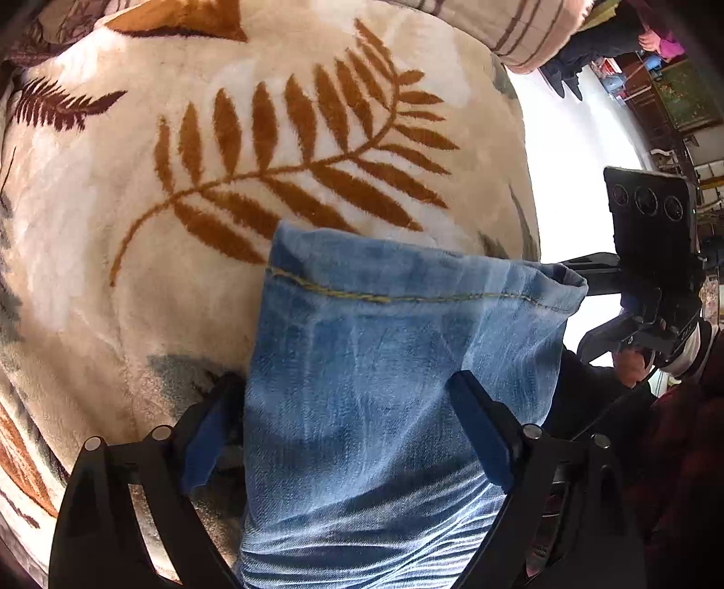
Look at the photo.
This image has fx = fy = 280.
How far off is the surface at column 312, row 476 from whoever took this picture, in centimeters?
8.9
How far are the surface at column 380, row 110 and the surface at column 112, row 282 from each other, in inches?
6.4
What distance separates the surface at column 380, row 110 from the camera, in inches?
5.0
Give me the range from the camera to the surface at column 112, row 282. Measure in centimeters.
9.6
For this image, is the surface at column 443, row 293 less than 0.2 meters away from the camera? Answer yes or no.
Yes.
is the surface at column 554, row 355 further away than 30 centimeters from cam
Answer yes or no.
No.
